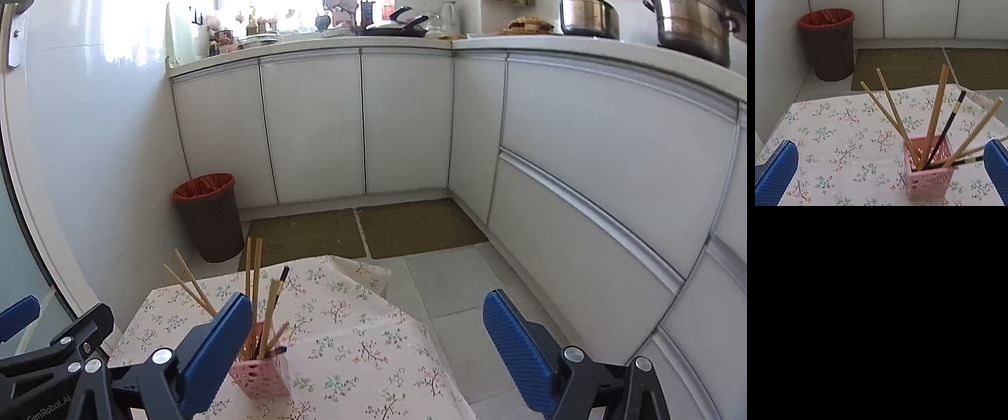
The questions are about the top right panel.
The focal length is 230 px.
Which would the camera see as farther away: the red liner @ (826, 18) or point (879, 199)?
red liner @ (826, 18)
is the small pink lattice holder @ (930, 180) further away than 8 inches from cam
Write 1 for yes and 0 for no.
1
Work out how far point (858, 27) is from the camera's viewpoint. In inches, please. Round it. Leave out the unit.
48
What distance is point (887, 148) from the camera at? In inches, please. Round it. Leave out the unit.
19
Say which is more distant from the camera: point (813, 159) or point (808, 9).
point (808, 9)
